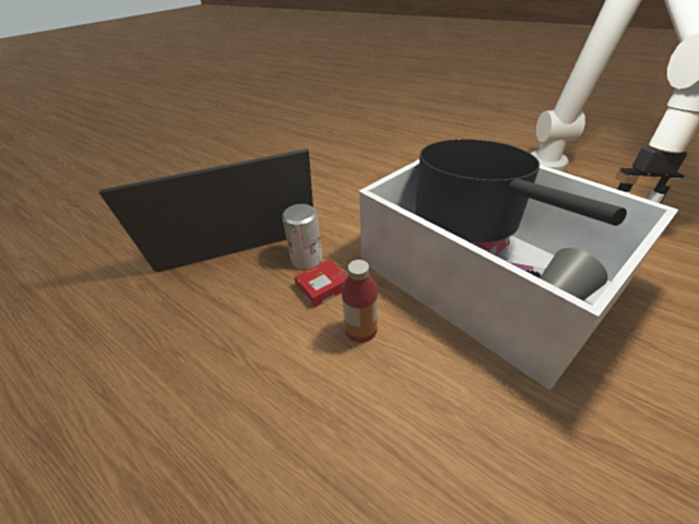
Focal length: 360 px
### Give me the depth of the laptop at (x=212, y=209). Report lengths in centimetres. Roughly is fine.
68 centimetres

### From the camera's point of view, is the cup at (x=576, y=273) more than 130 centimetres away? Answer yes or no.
no

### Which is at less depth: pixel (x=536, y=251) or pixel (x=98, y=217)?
pixel (x=536, y=251)

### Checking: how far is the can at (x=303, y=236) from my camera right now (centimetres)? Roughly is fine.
68 centimetres

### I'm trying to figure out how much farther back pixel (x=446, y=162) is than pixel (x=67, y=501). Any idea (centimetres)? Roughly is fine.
28 centimetres

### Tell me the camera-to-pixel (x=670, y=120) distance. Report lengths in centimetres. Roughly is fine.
60 centimetres

